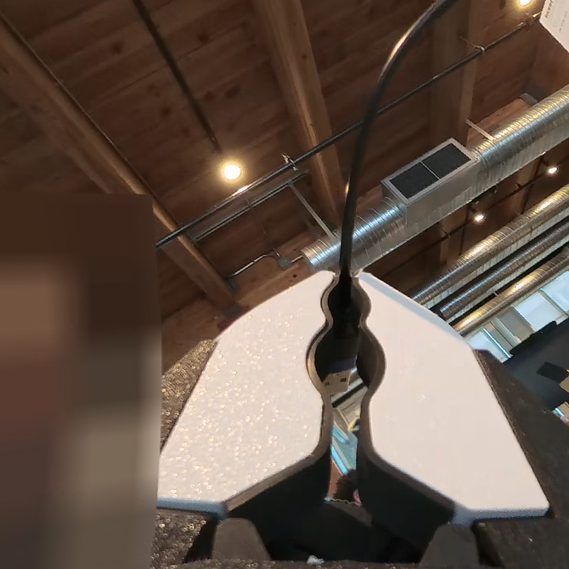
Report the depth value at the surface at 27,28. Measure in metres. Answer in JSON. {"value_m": 2.192}
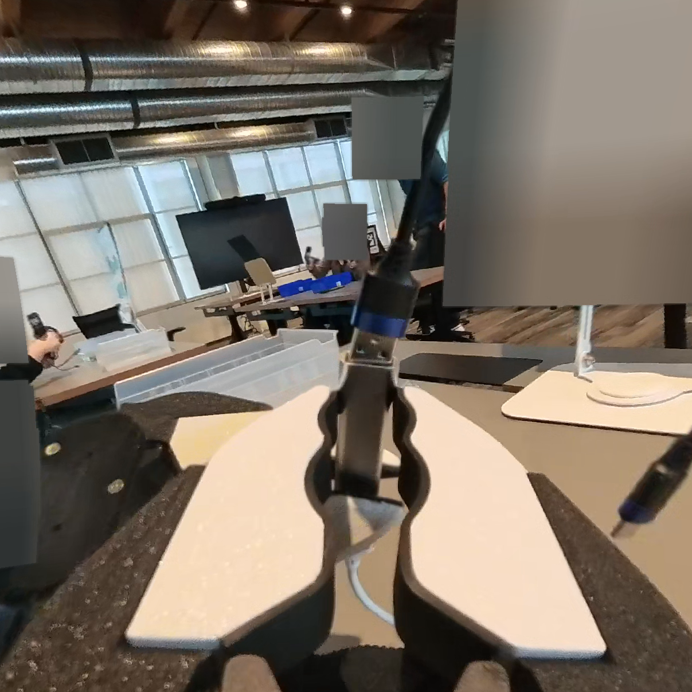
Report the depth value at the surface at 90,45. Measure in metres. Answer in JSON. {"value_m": 4.481}
